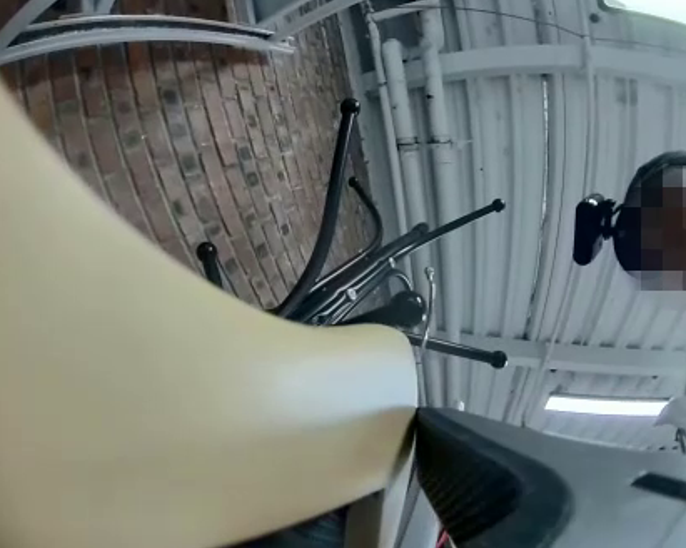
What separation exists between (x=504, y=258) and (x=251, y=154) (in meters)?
1.605

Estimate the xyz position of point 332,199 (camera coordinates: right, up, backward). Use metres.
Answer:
(-0.011, 0.074, -0.247)

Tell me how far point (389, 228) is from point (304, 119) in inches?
30.49

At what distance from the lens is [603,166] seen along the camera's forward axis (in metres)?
0.905

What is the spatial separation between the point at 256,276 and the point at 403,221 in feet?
2.763

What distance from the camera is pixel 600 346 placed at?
1.319m

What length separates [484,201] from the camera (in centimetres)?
140.5

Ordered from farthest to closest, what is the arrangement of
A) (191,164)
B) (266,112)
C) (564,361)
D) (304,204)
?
(564,361) > (304,204) > (266,112) > (191,164)

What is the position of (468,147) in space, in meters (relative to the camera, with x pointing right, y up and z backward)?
(0.727, 0.774, -1.309)

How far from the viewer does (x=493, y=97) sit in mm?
1099

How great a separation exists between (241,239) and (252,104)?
0.432 meters

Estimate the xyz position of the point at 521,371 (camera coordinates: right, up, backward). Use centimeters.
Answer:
(159.9, -89.8, -183.9)

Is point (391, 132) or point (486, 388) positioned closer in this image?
point (391, 132)

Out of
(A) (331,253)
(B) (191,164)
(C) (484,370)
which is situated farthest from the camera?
(C) (484,370)

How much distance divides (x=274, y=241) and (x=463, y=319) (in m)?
1.705

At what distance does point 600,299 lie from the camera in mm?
1213

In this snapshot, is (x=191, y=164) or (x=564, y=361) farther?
(x=564, y=361)

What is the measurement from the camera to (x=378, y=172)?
4.399 ft

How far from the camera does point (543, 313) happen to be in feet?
4.945

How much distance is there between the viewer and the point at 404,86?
1.000 metres

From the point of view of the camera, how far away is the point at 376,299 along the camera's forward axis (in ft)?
4.927

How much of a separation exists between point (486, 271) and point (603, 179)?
974 millimetres

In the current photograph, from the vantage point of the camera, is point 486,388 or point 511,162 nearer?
point 511,162
